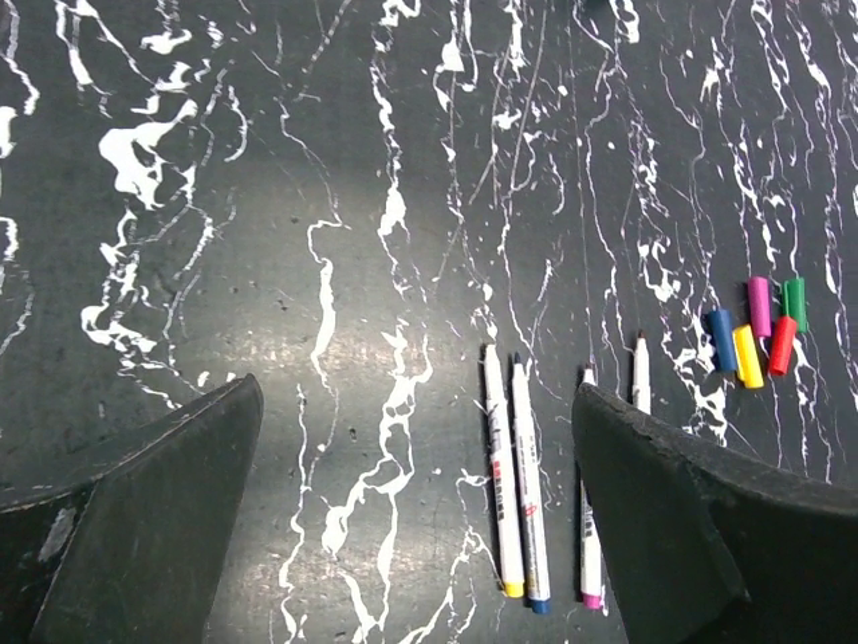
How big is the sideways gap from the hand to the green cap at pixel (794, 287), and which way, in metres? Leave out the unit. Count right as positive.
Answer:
0.277
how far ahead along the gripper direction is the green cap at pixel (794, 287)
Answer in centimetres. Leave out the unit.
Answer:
18.9
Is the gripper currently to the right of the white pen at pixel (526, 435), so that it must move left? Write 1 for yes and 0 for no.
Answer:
0
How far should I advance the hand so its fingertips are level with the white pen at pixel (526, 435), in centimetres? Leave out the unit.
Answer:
5.4
